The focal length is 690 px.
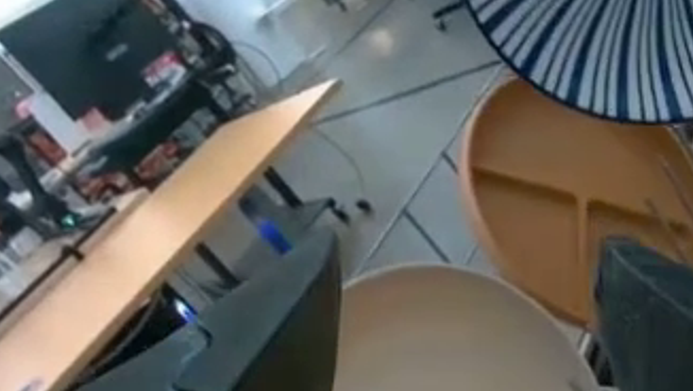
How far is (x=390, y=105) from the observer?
157.70 inches

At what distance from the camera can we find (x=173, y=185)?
89.65 inches

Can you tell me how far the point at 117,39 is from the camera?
2.781 meters

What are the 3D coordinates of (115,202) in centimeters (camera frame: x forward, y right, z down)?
(247.2, -79.2, 2.1)

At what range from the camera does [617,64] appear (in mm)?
318

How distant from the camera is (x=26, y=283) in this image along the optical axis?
7.398 ft

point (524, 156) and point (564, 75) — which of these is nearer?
point (564, 75)

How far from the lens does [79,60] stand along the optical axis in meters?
2.667

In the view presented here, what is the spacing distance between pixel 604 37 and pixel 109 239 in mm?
2092

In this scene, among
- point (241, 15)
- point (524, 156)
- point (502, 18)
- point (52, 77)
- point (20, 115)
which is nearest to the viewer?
point (502, 18)

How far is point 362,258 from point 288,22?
2.674 metres

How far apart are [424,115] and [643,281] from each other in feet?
11.458

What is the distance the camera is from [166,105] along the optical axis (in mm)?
2723

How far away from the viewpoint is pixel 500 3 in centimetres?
31.9

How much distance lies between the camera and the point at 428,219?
8.734ft

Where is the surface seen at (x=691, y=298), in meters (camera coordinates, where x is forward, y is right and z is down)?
(0.079, 0.041, 0.012)

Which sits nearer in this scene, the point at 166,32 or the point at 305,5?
the point at 166,32

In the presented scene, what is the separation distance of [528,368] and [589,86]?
0.527 feet

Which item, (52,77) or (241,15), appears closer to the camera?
(52,77)

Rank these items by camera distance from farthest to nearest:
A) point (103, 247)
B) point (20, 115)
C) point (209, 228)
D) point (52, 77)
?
point (20, 115) > point (52, 77) > point (103, 247) > point (209, 228)

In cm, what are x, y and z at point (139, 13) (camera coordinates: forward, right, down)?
(284.2, -84.0, -74.5)

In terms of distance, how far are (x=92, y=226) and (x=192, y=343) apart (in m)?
2.422
